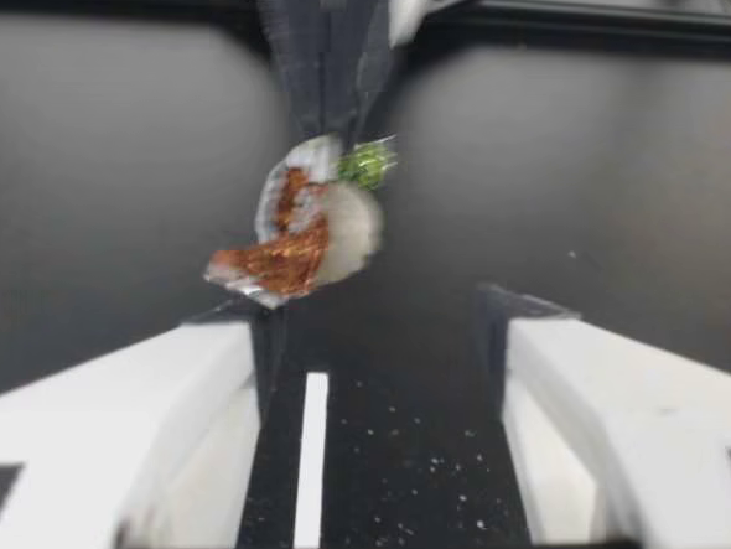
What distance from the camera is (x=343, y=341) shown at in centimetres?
35.9

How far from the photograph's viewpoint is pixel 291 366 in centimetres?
34.9

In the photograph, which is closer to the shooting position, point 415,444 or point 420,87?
point 415,444

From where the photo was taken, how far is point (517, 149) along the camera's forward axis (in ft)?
1.54

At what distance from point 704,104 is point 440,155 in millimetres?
194

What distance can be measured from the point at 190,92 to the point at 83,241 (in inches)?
5.56

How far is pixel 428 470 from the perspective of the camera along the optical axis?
315 mm

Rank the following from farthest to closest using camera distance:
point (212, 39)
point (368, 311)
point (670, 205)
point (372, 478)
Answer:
point (212, 39), point (670, 205), point (368, 311), point (372, 478)

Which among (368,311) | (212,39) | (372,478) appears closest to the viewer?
(372,478)

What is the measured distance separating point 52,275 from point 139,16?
256mm

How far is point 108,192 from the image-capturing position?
0.42 metres

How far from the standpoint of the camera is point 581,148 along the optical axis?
0.47m

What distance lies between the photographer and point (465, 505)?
304 mm

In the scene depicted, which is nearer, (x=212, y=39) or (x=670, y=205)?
(x=670, y=205)

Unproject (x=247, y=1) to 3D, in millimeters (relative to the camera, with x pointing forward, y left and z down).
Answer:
(563, 84, -194)

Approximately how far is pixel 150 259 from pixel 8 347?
76mm

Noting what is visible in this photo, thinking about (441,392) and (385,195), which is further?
(385,195)

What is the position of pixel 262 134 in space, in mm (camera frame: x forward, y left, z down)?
(468, 61, -83)

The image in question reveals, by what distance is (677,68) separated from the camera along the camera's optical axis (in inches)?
21.60

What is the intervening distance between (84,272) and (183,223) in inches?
2.18

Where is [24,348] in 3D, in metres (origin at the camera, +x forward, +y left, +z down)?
(0.349, 0.148, 0.032)

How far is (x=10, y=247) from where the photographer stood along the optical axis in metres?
0.39

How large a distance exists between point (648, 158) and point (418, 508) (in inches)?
10.90
